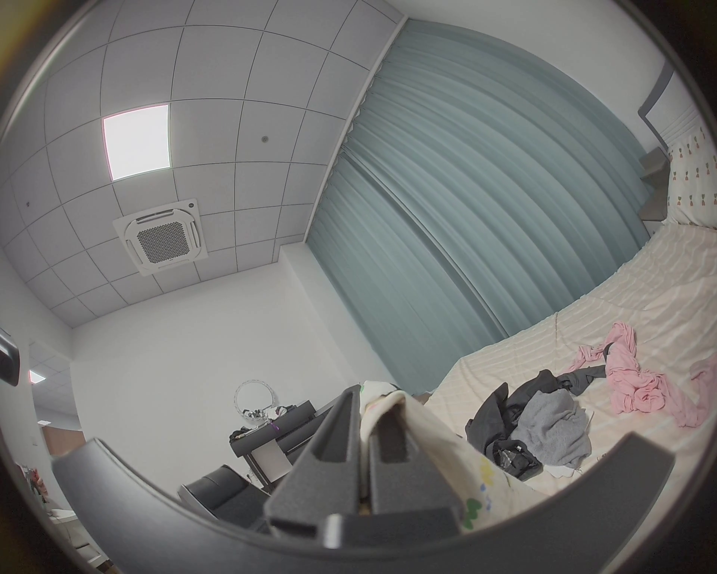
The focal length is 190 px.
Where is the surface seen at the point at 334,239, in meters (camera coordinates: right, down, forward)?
(-0.315, -0.643, 2.580)

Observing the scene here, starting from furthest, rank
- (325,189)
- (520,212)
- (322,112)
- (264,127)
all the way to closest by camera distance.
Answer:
(325,189) > (322,112) > (264,127) > (520,212)

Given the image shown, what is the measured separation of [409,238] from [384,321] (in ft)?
3.45

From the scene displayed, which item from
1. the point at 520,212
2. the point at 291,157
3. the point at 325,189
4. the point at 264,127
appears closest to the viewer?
the point at 520,212

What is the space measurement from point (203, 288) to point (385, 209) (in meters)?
2.77

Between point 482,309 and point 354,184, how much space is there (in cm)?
181.7

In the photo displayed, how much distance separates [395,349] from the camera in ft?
7.57

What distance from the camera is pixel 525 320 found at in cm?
115.6

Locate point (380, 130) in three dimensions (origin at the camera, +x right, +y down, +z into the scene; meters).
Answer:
(0.222, -1.524, 1.559)

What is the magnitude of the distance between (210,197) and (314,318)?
78.02 inches

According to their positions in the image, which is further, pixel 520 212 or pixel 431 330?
pixel 431 330

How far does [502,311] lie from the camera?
1283 millimetres

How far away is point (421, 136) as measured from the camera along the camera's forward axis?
1.32 metres

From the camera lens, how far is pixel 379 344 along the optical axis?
250.4 cm

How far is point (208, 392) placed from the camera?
1.78m

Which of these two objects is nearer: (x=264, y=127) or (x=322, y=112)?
(x=264, y=127)

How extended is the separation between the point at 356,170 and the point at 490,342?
7.109 ft

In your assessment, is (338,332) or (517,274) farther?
(338,332)

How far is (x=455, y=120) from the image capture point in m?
1.08

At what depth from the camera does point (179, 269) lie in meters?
2.00

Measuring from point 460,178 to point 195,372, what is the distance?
340.2 centimetres

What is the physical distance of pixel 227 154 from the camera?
136.7cm

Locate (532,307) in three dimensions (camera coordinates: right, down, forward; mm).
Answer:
(1262, 149, 1101)
